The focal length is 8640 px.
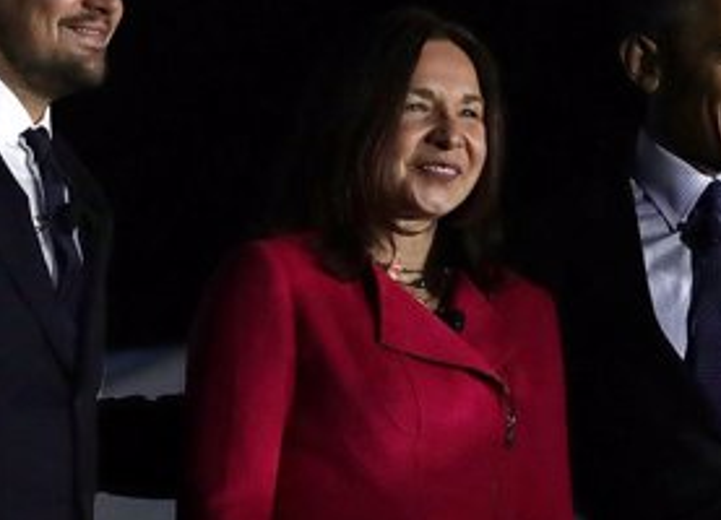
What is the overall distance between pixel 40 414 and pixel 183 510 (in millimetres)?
243

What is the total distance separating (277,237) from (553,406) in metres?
0.49

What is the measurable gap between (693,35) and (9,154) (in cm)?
157

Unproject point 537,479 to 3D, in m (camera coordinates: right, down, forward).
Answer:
(0.25, 0.31, 12.29)

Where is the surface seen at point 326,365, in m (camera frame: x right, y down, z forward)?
(-0.05, 0.15, 11.96)

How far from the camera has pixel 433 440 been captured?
1198 cm

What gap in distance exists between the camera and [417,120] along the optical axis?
12214mm

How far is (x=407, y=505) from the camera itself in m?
11.9

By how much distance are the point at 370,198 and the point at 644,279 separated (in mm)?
1159

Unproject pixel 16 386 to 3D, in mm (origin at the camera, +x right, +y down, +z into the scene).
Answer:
(-474, 174, 11925)

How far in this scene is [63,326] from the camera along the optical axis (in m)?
12.1

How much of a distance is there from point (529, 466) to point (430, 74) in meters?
0.58

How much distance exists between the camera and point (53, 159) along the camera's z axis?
40.5 ft

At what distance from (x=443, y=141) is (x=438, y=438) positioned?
1.51ft

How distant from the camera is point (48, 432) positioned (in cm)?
1197

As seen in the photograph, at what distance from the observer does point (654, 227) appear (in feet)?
44.0

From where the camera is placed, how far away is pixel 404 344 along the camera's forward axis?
12007 mm

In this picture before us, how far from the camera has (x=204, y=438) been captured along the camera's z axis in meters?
11.9
